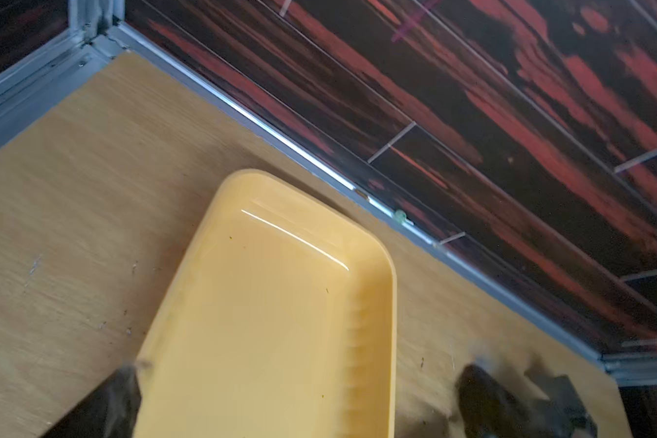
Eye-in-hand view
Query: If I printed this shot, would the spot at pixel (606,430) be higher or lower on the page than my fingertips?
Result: lower
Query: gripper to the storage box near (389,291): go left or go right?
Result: right
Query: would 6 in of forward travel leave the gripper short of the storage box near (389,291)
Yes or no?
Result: yes
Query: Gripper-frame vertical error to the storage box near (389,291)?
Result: down: 7.8 in
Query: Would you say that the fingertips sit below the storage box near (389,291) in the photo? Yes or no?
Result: yes
